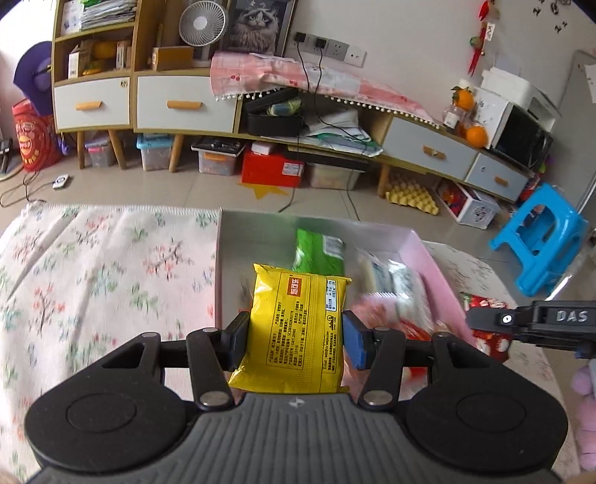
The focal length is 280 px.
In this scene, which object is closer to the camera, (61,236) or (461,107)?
(61,236)

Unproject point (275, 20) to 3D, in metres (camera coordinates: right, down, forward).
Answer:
(-0.077, -0.908, 0.795)

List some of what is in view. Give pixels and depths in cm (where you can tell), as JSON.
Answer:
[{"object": "blue stool", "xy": [540, 238]}, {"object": "pink box", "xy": [436, 268], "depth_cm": 30.7}, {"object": "yellow snack packet", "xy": [298, 331], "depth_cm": 13.7}, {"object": "red packet", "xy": [484, 335], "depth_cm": 16.7}, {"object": "green packet", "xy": [319, 253], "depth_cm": 26.7}, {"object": "floral tablecloth", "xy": [93, 268], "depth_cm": 23.7}]

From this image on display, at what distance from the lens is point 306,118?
3.124ft

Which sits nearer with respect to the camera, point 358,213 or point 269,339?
point 269,339

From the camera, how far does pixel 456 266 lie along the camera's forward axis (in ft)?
1.31

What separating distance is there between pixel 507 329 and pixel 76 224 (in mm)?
450

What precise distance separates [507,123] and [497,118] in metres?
0.06

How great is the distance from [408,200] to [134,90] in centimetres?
120.8

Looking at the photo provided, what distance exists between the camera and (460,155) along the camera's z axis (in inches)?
39.55

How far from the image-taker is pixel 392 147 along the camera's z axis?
976mm

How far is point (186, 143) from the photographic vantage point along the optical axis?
0.96 metres

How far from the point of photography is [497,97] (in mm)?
844

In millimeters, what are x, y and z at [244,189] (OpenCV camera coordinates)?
(-189, -236, 1002)

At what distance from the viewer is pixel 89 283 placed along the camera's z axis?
0.736 ft

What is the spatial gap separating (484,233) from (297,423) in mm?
1579

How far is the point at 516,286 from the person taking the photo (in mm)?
977

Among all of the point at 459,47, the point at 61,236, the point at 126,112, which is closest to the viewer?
the point at 61,236
